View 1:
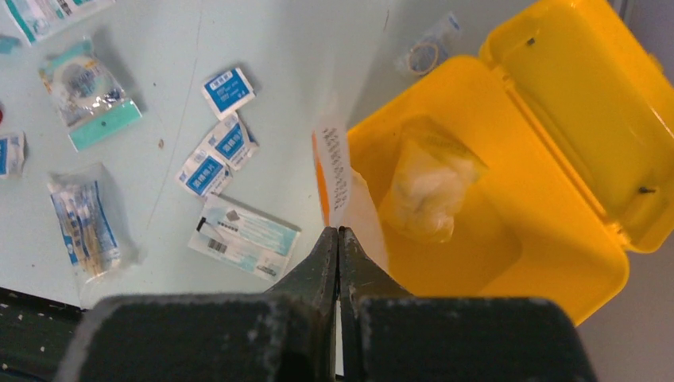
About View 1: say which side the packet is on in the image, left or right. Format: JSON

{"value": "left"}

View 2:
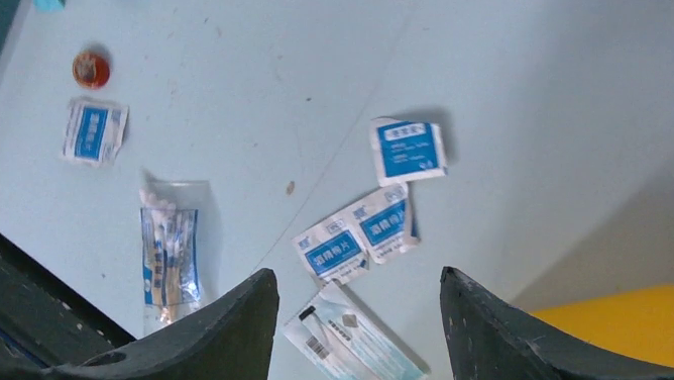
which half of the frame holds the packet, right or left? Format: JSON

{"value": "left"}

